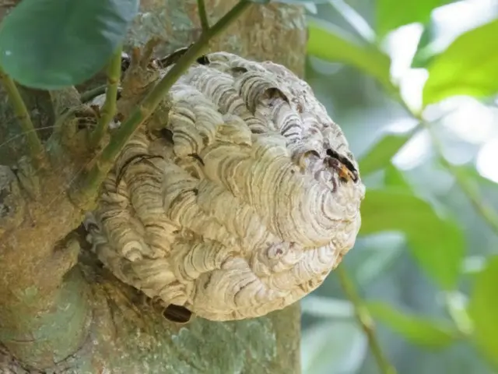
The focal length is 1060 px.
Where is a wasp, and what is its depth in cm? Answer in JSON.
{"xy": [342, 167], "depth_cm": 63.4}
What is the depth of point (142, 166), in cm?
62.7
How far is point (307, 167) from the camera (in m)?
0.621
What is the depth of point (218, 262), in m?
0.621
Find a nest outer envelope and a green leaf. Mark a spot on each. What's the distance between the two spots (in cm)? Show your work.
Nest outer envelope: pixel (231, 195), depth ≈ 62.1 cm
Green leaf: pixel (417, 231), depth ≈ 96.7 cm
Difference across the image ≈ 16.9 cm
Depth difference = 96.7 − 62.1 = 34.6 cm
Straight-line distance = √(difference across the image² + depth difference²) = √(16.9² + 34.6²) = 38.5 cm
